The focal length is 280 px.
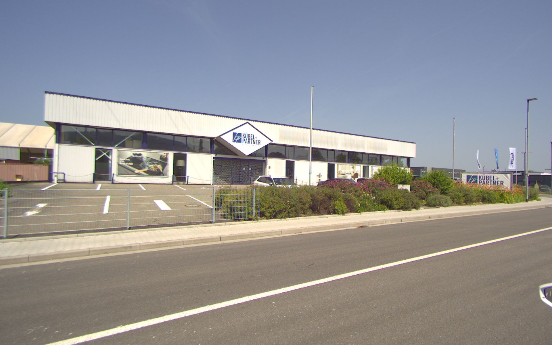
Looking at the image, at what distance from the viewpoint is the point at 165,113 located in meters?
25.0

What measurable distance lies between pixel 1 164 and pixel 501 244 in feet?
144

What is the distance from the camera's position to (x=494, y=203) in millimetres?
18121

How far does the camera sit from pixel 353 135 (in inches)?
1434

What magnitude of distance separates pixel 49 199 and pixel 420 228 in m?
15.5

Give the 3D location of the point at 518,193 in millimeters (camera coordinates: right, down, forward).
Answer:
(19568, 1458, 23028)

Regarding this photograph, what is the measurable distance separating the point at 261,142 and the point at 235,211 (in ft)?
61.9

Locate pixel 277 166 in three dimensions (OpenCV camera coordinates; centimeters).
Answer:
(-9, -83, 3134)

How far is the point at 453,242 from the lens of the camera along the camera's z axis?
23.4 ft

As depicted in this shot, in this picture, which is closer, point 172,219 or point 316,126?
point 172,219

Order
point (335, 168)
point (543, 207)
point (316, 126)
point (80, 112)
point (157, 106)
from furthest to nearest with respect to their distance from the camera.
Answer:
point (335, 168), point (316, 126), point (157, 106), point (80, 112), point (543, 207)

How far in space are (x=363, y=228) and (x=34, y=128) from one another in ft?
203

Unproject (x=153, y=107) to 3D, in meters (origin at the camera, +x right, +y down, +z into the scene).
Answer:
(-10.81, -5.57, 24.57)

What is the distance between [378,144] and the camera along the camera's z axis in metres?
38.7

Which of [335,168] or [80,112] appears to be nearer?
[80,112]

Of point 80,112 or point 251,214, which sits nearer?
point 251,214

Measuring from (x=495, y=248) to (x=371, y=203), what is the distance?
731 cm

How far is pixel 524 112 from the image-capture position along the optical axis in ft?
73.1

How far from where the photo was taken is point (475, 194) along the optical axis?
18.7m

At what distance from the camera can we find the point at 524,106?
72.9 feet

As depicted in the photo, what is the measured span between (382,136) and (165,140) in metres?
28.9

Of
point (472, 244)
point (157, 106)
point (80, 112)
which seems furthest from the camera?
point (157, 106)

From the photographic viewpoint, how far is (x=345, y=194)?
12727mm
